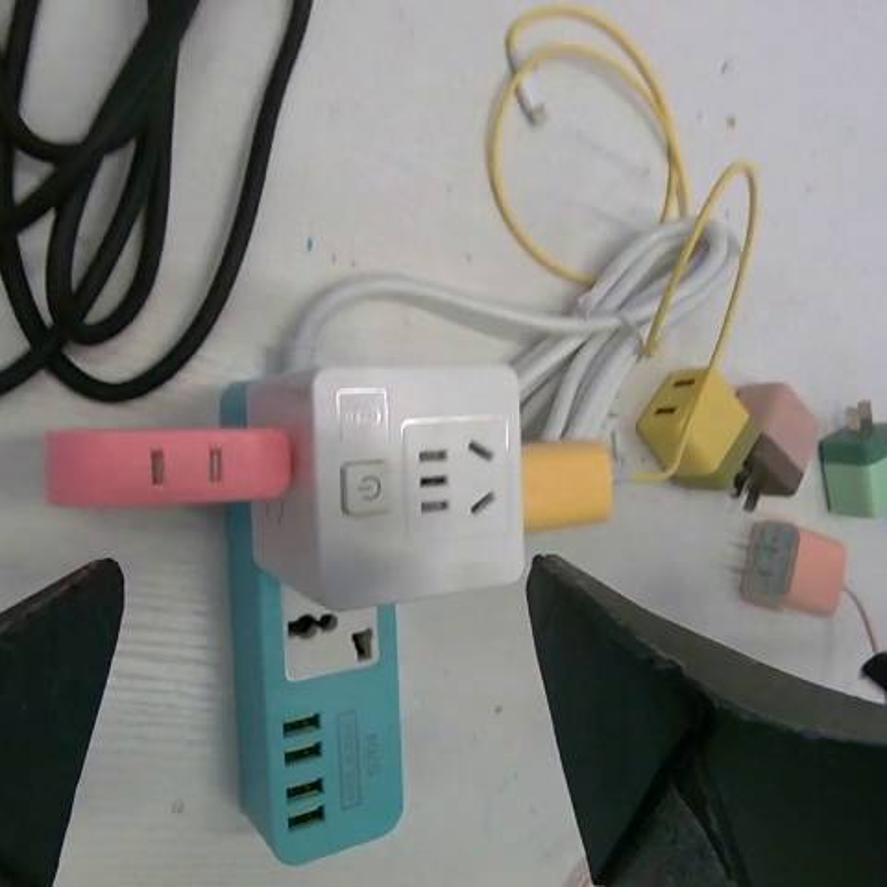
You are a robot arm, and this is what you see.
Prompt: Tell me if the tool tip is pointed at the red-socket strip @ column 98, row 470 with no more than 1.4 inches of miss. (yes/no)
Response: no

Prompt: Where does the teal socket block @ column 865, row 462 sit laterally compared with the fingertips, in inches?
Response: right by 10.9

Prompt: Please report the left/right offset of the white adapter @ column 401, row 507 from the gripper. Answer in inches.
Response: right by 0.7

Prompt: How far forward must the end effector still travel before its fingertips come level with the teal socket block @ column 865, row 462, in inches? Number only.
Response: 6.6

